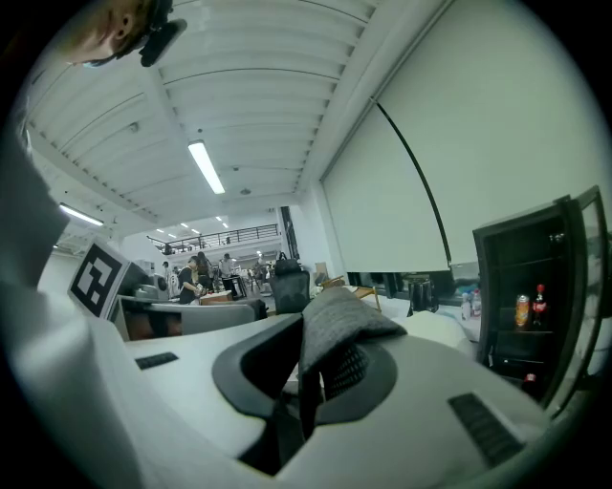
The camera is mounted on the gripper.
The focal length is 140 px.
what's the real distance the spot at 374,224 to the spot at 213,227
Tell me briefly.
Best guess: 15.1 ft.

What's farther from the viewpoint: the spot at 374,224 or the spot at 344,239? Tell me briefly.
Looks like the spot at 344,239.

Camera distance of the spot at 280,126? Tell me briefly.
5.2 ft from the camera.

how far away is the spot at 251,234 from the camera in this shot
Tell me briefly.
14.1 ft.

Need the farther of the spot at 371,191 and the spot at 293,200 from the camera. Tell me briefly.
The spot at 293,200, by depth.

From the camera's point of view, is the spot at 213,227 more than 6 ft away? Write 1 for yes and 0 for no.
1

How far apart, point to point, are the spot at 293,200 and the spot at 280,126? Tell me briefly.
About 6.6 ft, straight-line.

